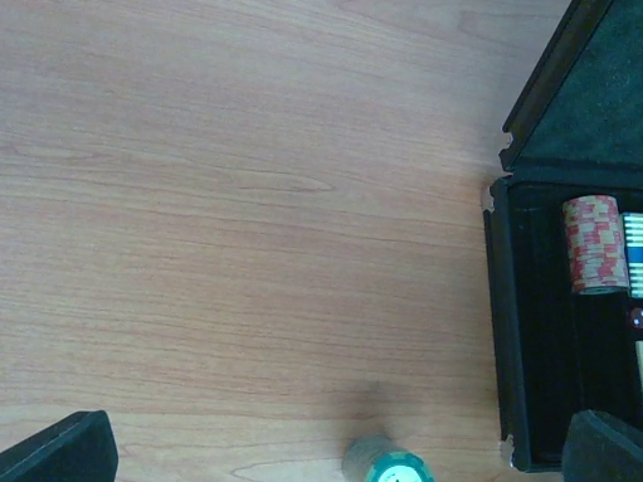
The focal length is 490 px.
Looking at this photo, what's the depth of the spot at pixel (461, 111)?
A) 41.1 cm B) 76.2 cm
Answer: A
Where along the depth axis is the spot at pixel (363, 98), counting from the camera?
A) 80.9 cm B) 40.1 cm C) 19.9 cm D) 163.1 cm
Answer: B
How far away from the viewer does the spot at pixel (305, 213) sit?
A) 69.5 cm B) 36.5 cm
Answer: B
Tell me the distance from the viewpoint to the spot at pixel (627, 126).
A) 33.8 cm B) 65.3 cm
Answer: A
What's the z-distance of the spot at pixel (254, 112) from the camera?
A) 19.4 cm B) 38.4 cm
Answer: B
